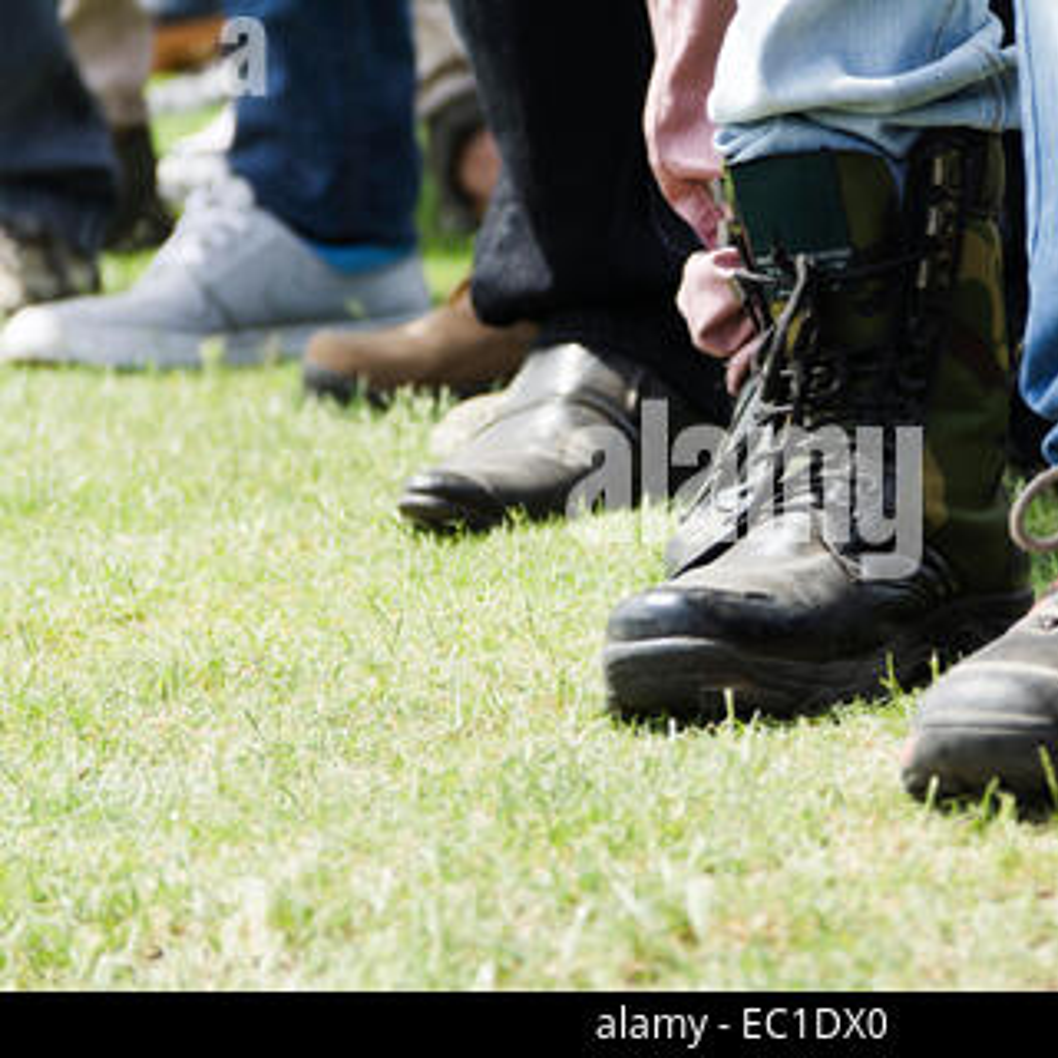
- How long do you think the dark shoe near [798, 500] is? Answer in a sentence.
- The maximum extent of the dark shoe near [798, 500] is roughly 0.30 m.
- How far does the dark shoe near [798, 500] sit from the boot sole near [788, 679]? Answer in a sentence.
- The distance separating the boot sole near [788, 679] and the dark shoe near [798, 500] is roughly 0.11 m.
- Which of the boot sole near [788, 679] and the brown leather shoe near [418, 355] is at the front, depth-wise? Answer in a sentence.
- Comparing the boot sole near [788, 679] and the brown leather shoe near [418, 355], the smaller distance from the camera belongs to the boot sole.
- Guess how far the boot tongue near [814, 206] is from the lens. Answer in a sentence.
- The boot tongue near [814, 206] appears at a camera distance of 1.49 m.
